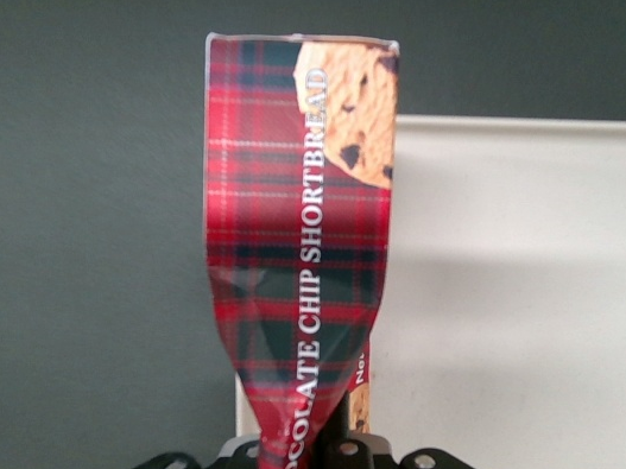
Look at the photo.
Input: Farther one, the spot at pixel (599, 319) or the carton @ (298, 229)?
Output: The spot at pixel (599, 319)
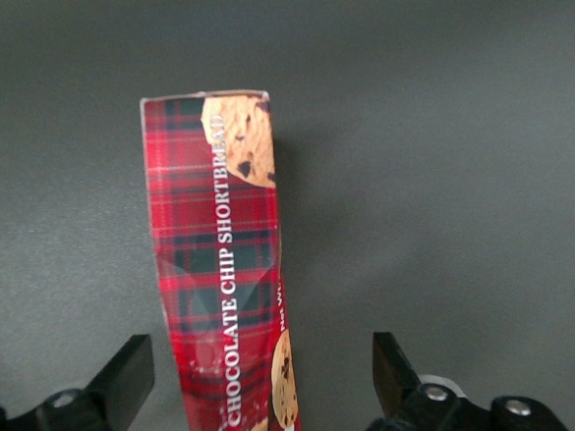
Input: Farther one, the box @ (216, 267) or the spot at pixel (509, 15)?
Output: The spot at pixel (509, 15)
